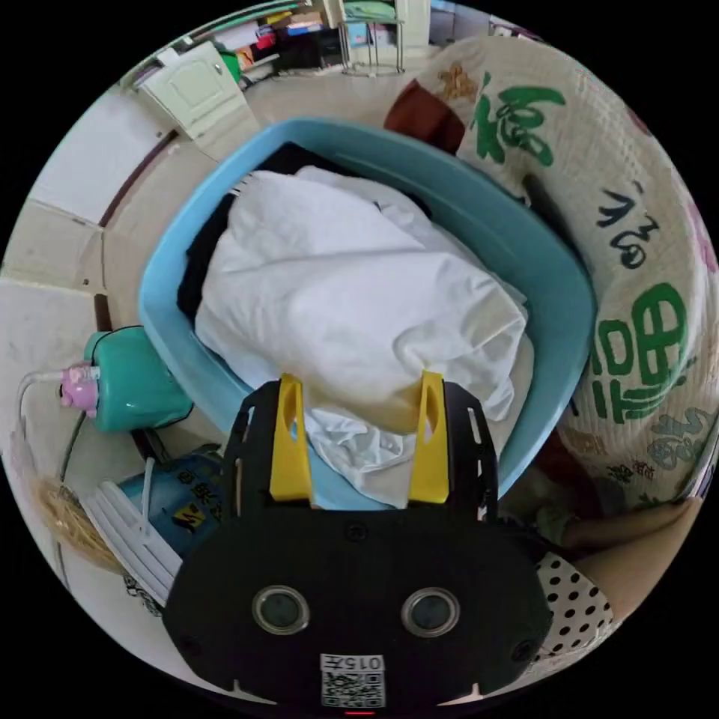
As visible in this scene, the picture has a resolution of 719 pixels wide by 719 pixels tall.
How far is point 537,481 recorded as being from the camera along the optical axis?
22.11 inches

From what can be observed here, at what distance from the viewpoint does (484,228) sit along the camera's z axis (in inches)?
12.87

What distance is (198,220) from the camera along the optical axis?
0.32m

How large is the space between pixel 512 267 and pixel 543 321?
12.7 centimetres

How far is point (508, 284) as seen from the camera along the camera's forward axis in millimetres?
369

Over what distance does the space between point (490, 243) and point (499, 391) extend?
298mm

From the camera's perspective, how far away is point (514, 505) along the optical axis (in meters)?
0.57

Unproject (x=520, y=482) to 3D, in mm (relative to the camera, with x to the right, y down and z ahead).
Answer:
(573, 424, 580)

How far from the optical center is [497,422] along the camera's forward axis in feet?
0.99

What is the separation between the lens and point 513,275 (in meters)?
0.36

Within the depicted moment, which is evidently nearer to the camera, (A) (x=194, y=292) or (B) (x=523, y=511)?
(A) (x=194, y=292)

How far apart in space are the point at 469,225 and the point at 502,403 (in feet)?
1.16

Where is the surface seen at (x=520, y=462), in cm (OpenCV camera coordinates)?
(25.1, 15.3, 26.4)

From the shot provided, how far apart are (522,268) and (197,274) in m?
0.69

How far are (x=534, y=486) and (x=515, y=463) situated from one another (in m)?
0.58

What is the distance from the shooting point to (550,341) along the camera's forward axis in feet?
1.00

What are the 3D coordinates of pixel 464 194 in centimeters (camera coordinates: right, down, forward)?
(19.0, -32.4, 29.1)

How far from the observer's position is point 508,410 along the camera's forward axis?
1.000 ft

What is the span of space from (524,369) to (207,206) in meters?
0.75
